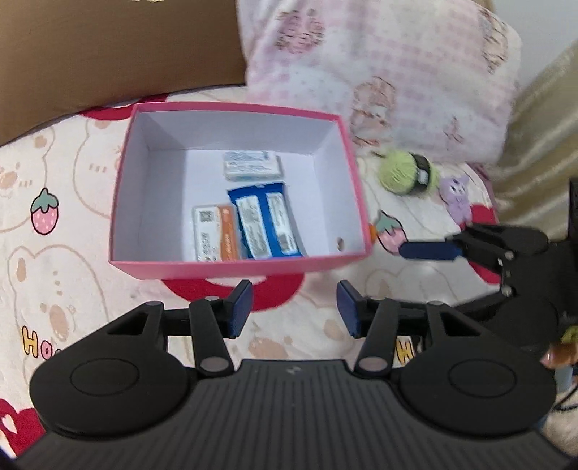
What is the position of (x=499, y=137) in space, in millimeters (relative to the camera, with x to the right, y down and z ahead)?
(522, -216, 503)

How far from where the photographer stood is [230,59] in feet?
1.225

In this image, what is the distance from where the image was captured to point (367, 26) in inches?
12.83

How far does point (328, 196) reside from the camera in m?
0.408

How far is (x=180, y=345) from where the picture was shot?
0.967ft

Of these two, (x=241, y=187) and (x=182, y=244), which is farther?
(x=241, y=187)

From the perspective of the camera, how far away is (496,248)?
162 millimetres

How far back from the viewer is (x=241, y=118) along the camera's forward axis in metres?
0.345

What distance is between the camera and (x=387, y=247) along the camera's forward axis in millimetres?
436

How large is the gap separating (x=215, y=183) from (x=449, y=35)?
492mm

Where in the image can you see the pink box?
(235, 269)

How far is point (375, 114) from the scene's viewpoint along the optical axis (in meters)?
0.415

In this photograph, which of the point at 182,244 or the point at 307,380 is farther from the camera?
the point at 182,244

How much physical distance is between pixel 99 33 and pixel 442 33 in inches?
22.49

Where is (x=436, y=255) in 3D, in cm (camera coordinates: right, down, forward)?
(12.2, 2.7, 20.4)

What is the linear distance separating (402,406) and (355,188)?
0.307m

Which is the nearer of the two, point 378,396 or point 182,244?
point 378,396

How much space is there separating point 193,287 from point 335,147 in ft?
0.907
